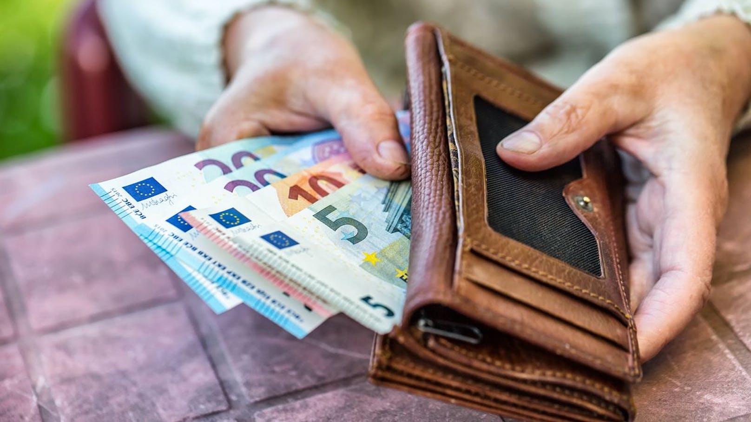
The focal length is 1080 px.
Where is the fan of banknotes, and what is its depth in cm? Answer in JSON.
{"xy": [275, 229], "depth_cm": 40.4}
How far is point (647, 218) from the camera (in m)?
0.470
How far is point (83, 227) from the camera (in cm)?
56.8
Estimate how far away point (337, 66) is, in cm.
48.9
